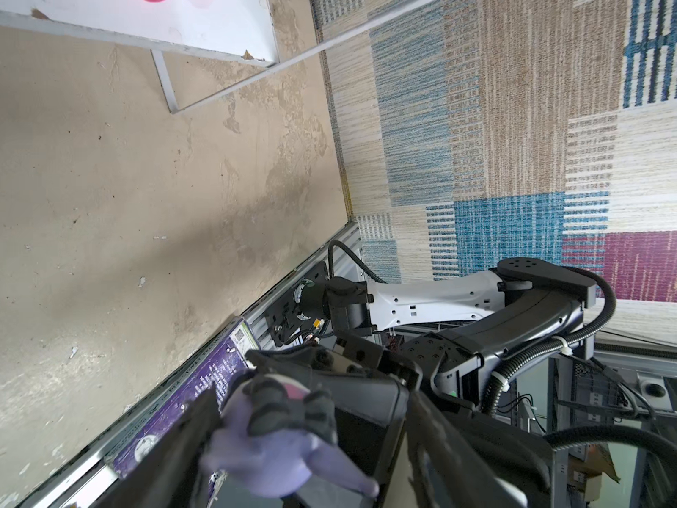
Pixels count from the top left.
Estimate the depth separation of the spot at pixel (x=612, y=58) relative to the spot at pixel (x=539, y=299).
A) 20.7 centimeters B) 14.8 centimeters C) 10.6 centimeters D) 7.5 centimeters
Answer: C
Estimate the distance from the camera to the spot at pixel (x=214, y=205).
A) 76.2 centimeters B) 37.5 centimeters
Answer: B
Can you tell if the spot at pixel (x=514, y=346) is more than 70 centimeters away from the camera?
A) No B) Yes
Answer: A
